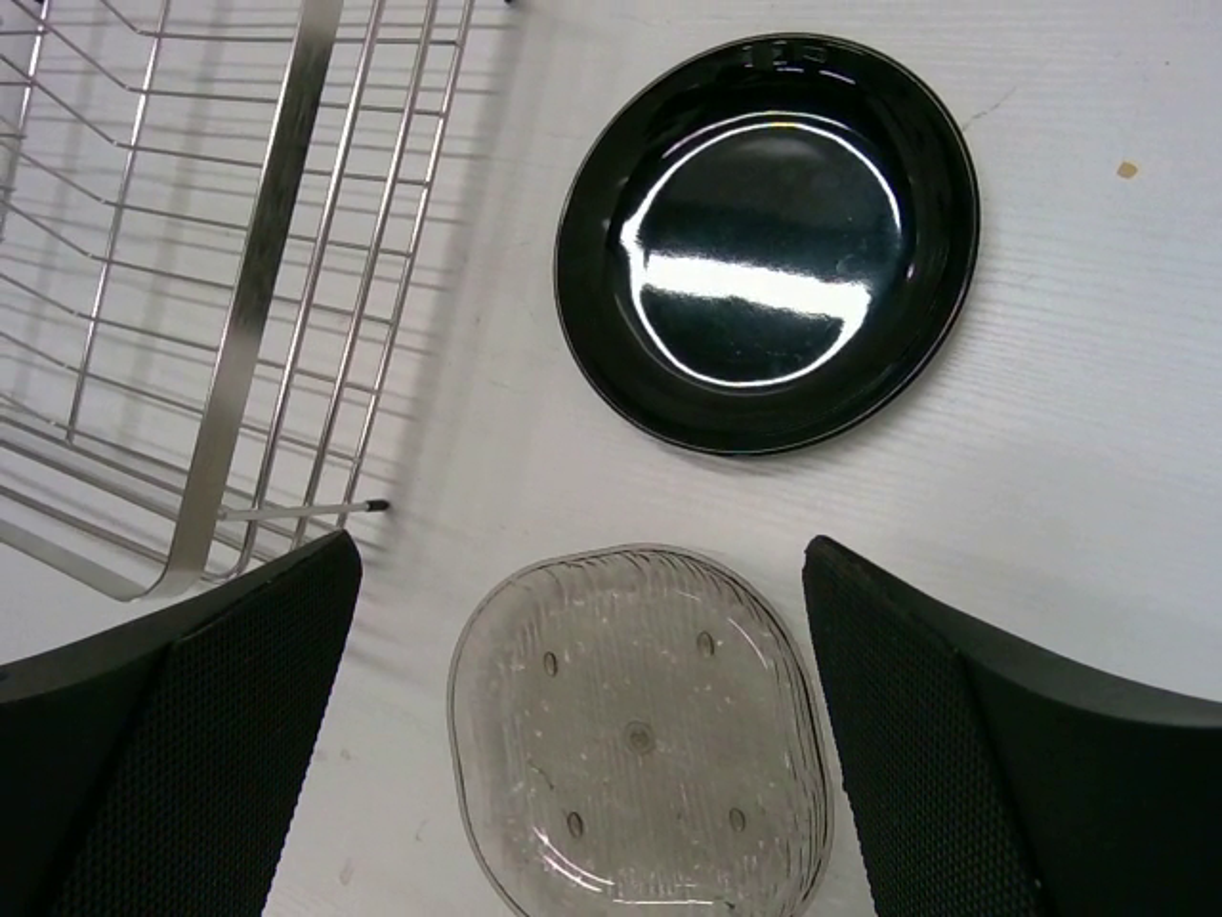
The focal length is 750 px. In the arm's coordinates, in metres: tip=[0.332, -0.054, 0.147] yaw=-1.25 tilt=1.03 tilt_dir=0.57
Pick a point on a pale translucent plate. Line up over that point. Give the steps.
Pale translucent plate: at (634, 734)
Where the gripper would land: (741, 548)
Gap right in the picture ≈ -0.043 m
Gap up in the picture ≈ -0.071 m
Picture right, in the arm's axes = (cos(yaw), sin(yaw)) = (cos(-1.25), sin(-1.25)) = (0.315, -0.949)
Picture up, in the arm's axes = (-sin(yaw), cos(yaw)) = (0.949, 0.315)
Move = gap right × picture right + gap up × picture up = -0.043 × (0.315, -0.949) + (-0.071) × (0.949, 0.315) = (-0.081, 0.018) m
Target = tip + move = (0.332, -0.054) + (-0.081, 0.018) = (0.251, -0.036) m
Length of the move = √((-0.081)² + 0.018²) = 0.083 m
Lined up already (within 0.02 m)? 0.083 ≥ 0.02, so no
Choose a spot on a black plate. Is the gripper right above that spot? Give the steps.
Black plate: at (770, 228)
Where the gripper would land: (741, 548)
Gap right in the picture ≈ 0.015 m
Gap up in the picture ≈ 0.115 m
Picture right, in the arm's axes = (cos(yaw), sin(yaw)) = (cos(-1.25), sin(-1.25)) = (0.315, -0.949)
Picture up, in the arm's axes = (-sin(yaw), cos(yaw)) = (0.949, 0.315)
Move = gap right × picture right + gap up × picture up = 0.015 × (0.315, -0.949) + 0.115 × (0.949, 0.315) = (0.114, 0.022) m
Target = tip + move = (0.332, -0.054) + (0.114, 0.022) = (0.446, -0.032) m
Length of the move = √(0.114² + 0.022²) = 0.116 m
Lined up (within 0.02 m)? 0.116 ≥ 0.02, so no
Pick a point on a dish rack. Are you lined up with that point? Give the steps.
Dish rack: at (218, 163)
Where the gripper would land: (741, 548)
Gap right in the picture ≈ -0.281 m
Gap up in the picture ≈ 0.204 m
Picture right, in the arm's axes = (cos(yaw), sin(yaw)) = (cos(-1.25), sin(-1.25)) = (0.315, -0.949)
Picture up, in the arm's axes = (-sin(yaw), cos(yaw)) = (0.949, 0.315)
Move = gap right × picture right + gap up × picture up = -0.281 × (0.315, -0.949) + 0.204 × (0.949, 0.315) = (0.105, 0.331) m
Target = tip + move = (0.332, -0.054) + (0.105, 0.331) = (0.437, 0.277) m
Length of the move = √(0.105² + 0.331²) = 0.347 m
Lined up (within 0.02 m)? 0.347 ≥ 0.02, so no
